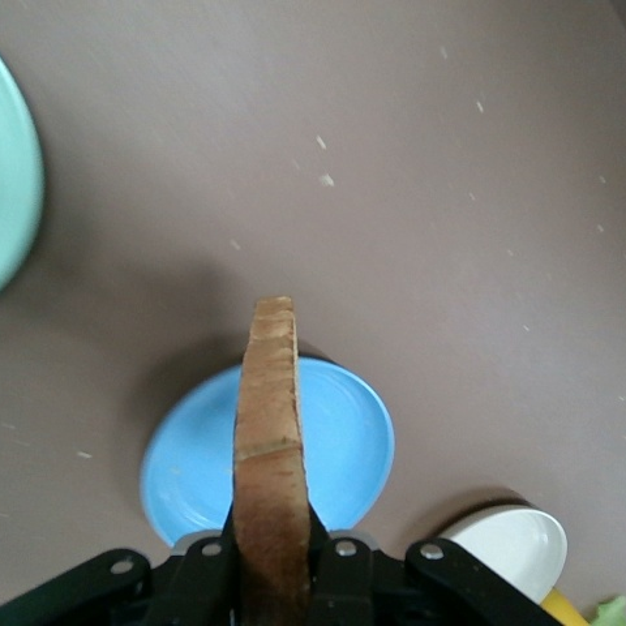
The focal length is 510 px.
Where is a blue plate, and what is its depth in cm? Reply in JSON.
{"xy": [346, 423], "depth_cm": 41.5}
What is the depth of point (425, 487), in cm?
49.4
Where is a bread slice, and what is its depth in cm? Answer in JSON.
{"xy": [270, 514], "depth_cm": 11.9}
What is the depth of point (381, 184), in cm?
36.1
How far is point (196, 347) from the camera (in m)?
0.368
